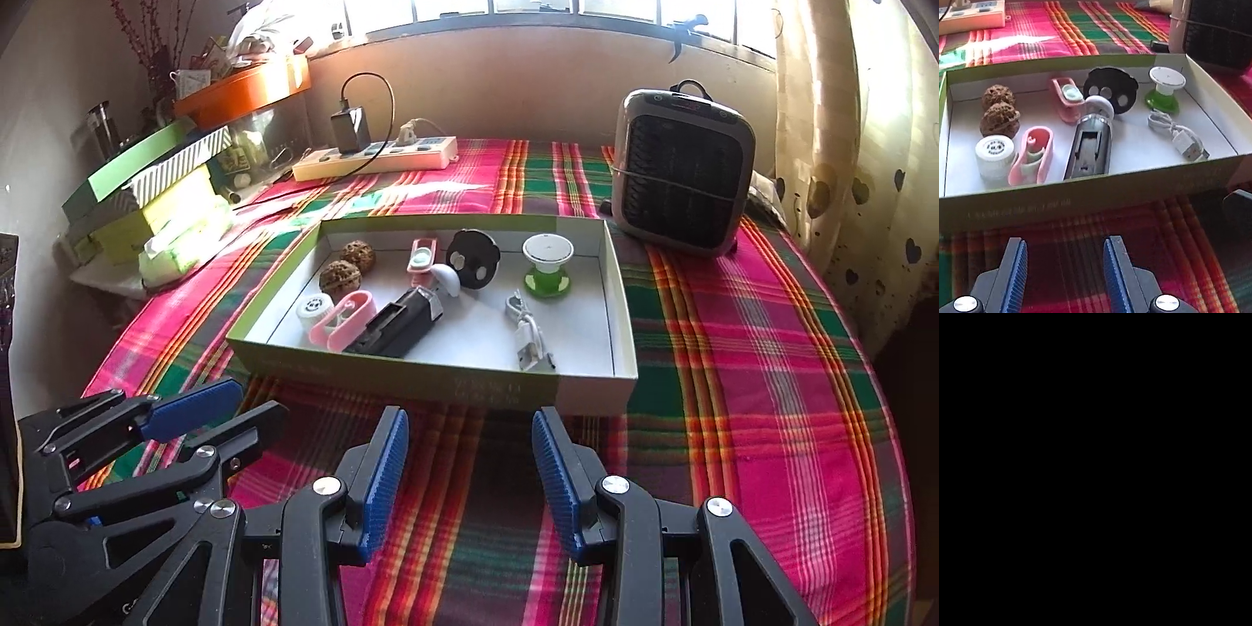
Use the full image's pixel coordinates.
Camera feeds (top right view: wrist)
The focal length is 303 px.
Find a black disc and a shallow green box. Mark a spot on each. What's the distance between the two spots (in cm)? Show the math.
Black disc: pixel (1109, 84), depth ≈ 25.1 cm
Shallow green box: pixel (1093, 201), depth ≈ 17.4 cm
Offset in the image plane ≈ 9.3 cm
Depth offset = 25.1 - 17.4 = 7.7 cm
Total distance = sqrt(offset in the image plane^2 + depth offset^2) = sqrt(9.3^2 + 7.7^2) = 12.1 cm
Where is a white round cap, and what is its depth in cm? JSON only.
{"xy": [994, 153], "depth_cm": 19.4}
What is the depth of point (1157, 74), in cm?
25.0
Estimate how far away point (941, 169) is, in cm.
19.1
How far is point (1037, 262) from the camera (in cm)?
16.5
